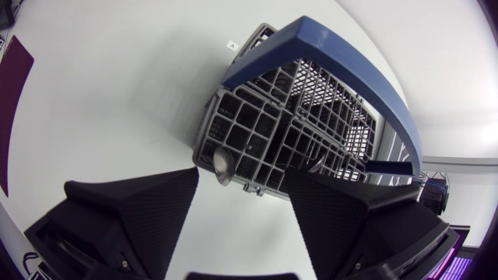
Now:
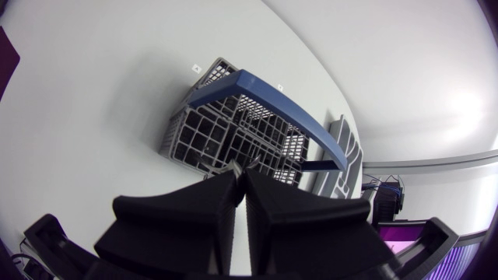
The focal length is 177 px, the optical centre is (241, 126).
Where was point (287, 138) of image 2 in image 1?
[352, 129]
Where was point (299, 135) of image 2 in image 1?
[365, 127]
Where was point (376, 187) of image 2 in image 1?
[423, 183]
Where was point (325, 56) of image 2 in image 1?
[378, 34]
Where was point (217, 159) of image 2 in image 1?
[263, 161]
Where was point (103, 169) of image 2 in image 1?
[125, 167]
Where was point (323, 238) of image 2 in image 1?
on the gripper
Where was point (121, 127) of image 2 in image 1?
[145, 119]
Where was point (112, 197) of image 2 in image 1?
hidden
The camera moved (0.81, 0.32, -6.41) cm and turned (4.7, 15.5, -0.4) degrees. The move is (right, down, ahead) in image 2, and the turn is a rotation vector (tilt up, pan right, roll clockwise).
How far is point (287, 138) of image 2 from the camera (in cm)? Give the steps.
Match in image 1: (352, 129)
Lens distortion: too large to triangulate
Depth: about 28.8 cm
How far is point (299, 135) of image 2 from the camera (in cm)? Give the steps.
Match in image 1: (365, 127)
Lens distortion: too large to triangulate
Depth: about 30.4 cm
